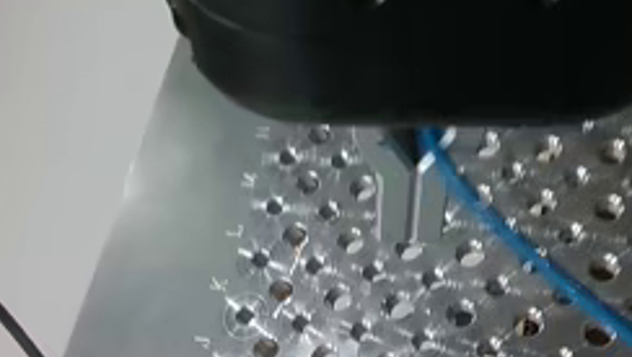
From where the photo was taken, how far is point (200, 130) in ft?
0.990

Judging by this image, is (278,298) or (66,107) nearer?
(278,298)

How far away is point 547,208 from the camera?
25.2 cm

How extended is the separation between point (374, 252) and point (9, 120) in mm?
173

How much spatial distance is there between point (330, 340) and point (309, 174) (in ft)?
0.199

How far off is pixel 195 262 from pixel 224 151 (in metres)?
0.044

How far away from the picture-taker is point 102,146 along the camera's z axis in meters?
0.315

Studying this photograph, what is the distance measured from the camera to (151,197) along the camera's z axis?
294 millimetres

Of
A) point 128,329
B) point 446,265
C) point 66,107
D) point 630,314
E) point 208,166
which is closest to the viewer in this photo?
point 630,314

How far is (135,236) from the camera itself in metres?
0.288

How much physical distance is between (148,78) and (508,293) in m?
0.171

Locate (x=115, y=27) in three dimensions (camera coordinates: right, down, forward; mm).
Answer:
(-86, -65, 344)

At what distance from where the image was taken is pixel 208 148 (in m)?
0.297

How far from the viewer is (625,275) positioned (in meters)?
0.232

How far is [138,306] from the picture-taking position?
0.900 feet

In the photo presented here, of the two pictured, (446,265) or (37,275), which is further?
(37,275)

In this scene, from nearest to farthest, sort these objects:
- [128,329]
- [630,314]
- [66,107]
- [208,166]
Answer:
[630,314]
[128,329]
[208,166]
[66,107]

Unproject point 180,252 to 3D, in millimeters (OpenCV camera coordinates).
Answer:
(-48, 26, 280)

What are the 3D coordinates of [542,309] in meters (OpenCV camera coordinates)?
(0.068, 0.039, 0.234)

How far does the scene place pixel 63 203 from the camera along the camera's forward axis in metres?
0.307

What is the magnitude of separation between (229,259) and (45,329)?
0.232 ft

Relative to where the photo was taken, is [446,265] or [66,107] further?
[66,107]

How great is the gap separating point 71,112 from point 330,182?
121 millimetres
